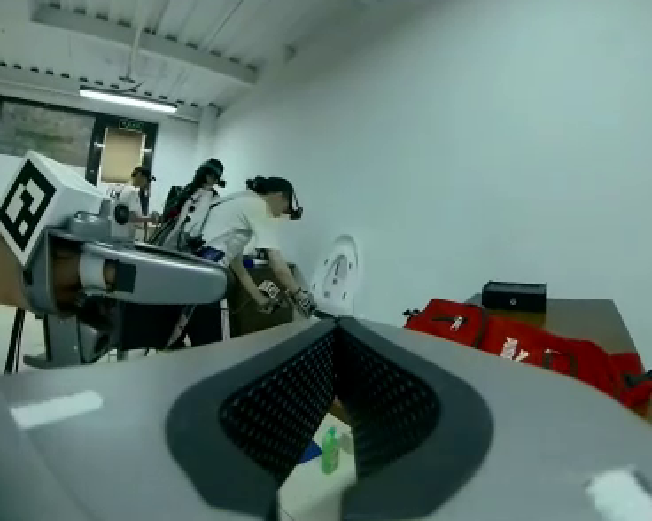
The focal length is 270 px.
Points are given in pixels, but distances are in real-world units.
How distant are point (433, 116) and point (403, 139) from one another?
0.227 m

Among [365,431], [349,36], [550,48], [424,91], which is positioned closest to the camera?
[365,431]

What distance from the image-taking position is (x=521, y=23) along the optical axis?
2.558ft

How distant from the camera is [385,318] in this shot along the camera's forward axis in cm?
158.9

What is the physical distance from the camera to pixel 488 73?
0.980 m

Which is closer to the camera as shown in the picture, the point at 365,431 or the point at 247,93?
the point at 365,431

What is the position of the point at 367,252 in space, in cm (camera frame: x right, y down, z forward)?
(25.8, -4.6, 166.6)

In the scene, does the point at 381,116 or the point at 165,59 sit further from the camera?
the point at 165,59

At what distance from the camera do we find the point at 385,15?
4.511 ft

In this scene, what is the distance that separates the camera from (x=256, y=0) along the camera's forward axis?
5.409ft

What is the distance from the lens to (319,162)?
6.553ft

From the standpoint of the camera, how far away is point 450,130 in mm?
1191

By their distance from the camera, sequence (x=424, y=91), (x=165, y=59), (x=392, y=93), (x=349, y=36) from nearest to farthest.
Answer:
(x=424, y=91) → (x=392, y=93) → (x=349, y=36) → (x=165, y=59)

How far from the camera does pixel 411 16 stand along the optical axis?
1225 mm

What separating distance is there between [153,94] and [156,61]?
978 mm

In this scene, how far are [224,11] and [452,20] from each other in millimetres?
2145

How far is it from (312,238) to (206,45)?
8.429 ft

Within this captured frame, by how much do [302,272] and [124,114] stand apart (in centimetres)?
390.6

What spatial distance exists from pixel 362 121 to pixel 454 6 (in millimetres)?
960

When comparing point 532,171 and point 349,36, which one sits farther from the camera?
point 349,36

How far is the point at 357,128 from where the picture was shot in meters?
1.677

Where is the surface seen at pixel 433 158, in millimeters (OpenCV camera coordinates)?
(579, -530, 1290)

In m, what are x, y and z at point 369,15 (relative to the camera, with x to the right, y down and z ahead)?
(0.321, -1.856, 1.482)
